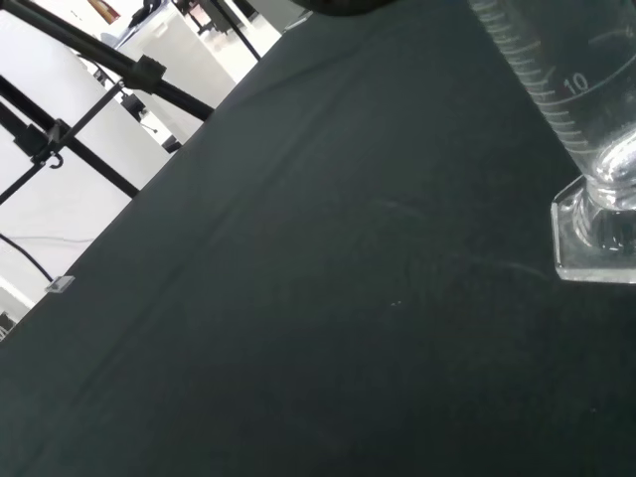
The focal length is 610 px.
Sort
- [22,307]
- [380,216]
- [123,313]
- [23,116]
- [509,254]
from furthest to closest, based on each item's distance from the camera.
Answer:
1. [22,307]
2. [23,116]
3. [123,313]
4. [380,216]
5. [509,254]

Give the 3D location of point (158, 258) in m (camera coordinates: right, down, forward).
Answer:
(-0.118, 0.014, 0.443)

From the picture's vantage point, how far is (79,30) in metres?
0.679

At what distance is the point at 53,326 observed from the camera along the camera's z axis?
0.481 m

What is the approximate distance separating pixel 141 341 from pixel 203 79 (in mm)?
2563

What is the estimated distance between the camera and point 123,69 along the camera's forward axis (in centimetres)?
69.0

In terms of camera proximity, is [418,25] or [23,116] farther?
[23,116]

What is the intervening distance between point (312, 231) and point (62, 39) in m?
0.494

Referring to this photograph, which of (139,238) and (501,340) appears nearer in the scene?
(501,340)

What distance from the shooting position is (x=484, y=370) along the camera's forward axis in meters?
0.184

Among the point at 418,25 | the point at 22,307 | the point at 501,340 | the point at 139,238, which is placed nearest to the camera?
the point at 501,340

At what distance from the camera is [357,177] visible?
0.337 meters

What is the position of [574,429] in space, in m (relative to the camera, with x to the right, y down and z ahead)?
(0.064, 0.048, 0.153)

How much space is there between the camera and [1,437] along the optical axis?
1.252 ft

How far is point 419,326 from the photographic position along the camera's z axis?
217mm

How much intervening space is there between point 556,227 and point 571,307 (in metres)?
0.036

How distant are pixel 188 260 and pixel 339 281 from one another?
0.165m

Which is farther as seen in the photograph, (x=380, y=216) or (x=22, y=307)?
(x=22, y=307)

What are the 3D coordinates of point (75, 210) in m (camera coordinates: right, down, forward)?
(-0.834, -0.100, 2.076)

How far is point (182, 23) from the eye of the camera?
8.733 ft

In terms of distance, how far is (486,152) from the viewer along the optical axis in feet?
0.895

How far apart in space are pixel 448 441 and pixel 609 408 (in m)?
0.044

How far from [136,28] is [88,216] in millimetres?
967
